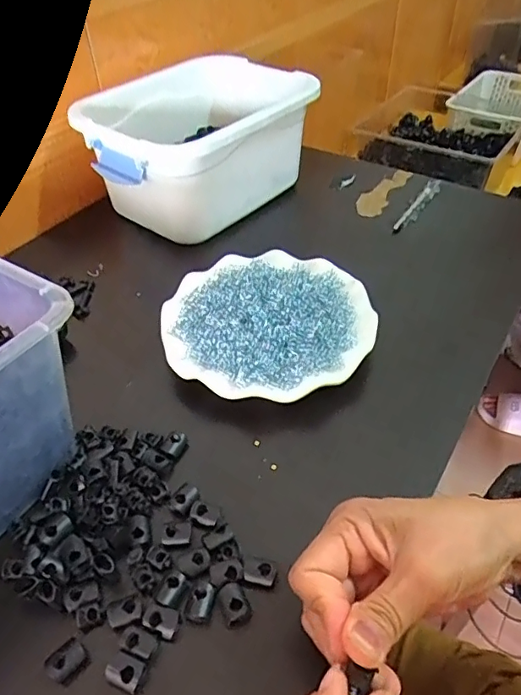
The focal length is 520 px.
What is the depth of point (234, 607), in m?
0.303
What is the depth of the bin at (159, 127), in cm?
61.5
